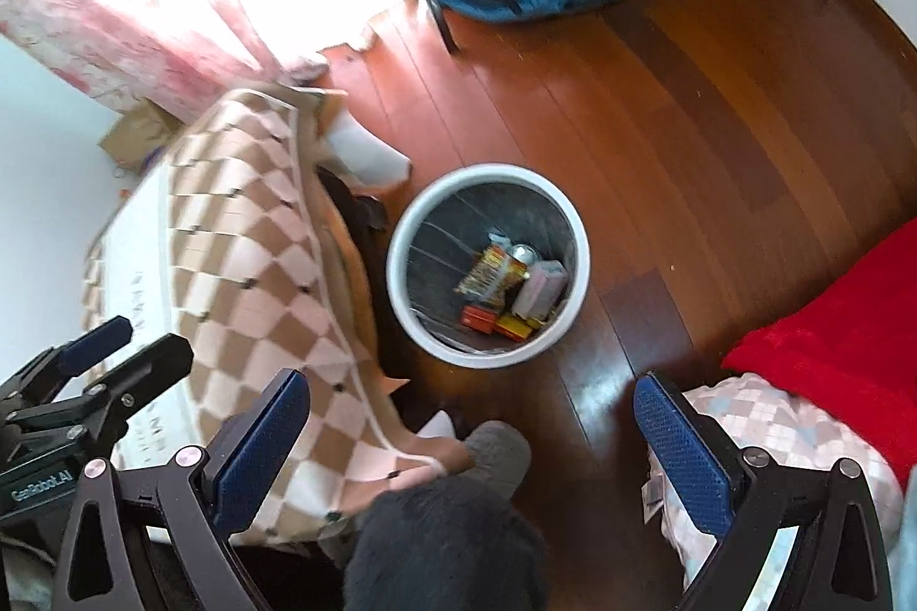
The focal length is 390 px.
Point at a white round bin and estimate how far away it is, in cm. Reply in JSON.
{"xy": [440, 235], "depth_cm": 56.7}
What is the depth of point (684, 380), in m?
0.596
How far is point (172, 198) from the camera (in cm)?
44.0
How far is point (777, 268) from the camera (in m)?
0.584
